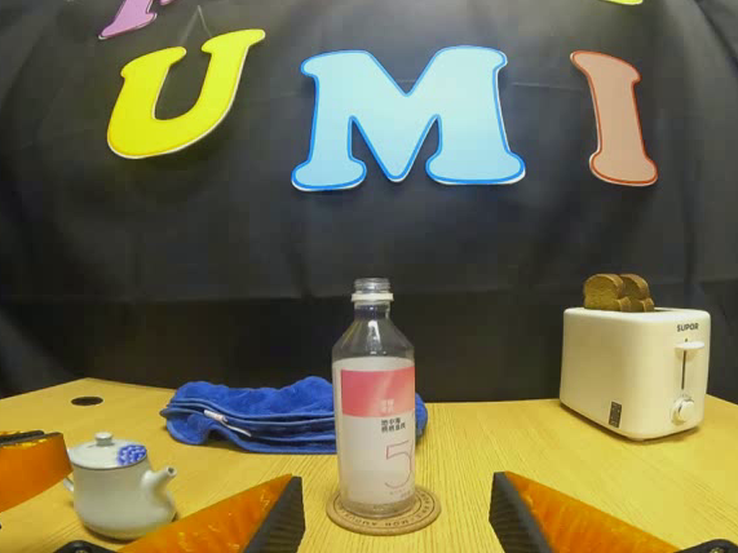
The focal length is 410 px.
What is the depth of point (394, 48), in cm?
60.0
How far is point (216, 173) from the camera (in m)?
0.619
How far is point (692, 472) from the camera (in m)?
0.282
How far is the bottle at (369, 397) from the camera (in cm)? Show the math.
True span ~ 5.4 cm
Opposite edges: (334, 397), (415, 397)
Span in pixels = 415 - 334 = 81 px
Depth = focal length * true span / span in pixels = 410 * 5.4 / 81 = 27.3 cm
